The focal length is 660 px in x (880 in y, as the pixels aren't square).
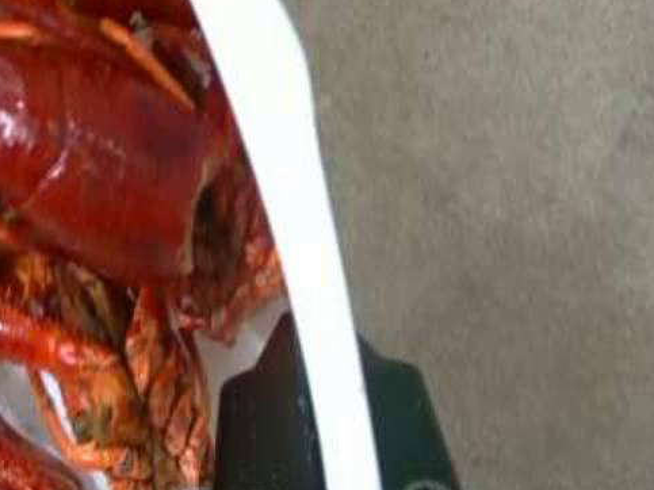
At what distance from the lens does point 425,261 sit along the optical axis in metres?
0.689

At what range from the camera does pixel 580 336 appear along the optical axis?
0.673m

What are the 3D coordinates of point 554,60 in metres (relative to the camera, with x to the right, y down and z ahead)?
(0.210, -0.128, 0.658)

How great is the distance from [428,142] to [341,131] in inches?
3.40

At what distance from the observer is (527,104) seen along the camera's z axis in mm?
664

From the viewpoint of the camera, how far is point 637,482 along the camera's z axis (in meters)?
0.680

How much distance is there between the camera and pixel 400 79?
0.678 m

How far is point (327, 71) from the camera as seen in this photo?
2.248 feet

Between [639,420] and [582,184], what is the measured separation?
0.181m

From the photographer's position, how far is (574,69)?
65.6 cm

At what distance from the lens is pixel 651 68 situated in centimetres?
64.7

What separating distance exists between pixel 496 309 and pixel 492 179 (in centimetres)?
9.7

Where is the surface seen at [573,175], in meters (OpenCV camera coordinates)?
(0.231, -0.048, 0.663)

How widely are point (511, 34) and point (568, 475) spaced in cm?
33.1

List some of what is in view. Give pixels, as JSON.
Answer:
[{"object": "shrimp", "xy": [12, 149]}]
